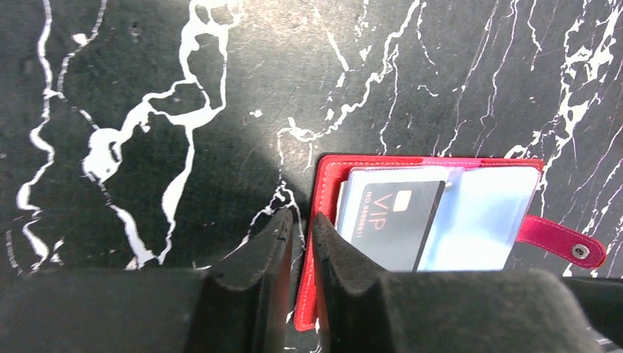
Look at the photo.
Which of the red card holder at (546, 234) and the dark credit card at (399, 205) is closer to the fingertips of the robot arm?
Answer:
The dark credit card
